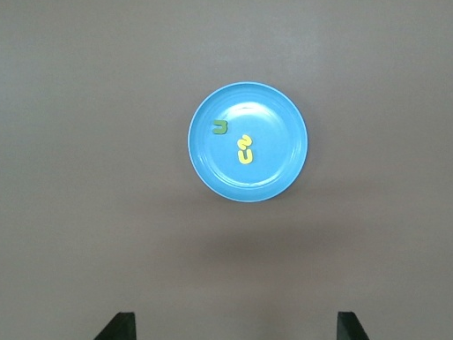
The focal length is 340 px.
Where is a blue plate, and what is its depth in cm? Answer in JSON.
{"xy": [248, 135], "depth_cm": 58.4}
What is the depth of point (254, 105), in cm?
57.3
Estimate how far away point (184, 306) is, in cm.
66.4
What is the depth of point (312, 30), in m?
0.548
